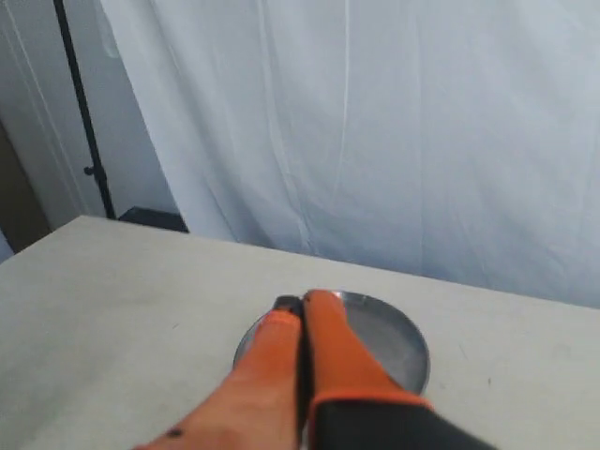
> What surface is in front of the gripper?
A pale, plain tabletop.
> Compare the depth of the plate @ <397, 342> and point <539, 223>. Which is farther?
It would be point <539, 223>.
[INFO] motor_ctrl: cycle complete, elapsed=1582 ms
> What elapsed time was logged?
1582 ms
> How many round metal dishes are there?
There is one round metal dish.
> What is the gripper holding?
The gripper doesn't appear to be holding anything.
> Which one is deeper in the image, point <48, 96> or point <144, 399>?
Point <48, 96> sits farther back.
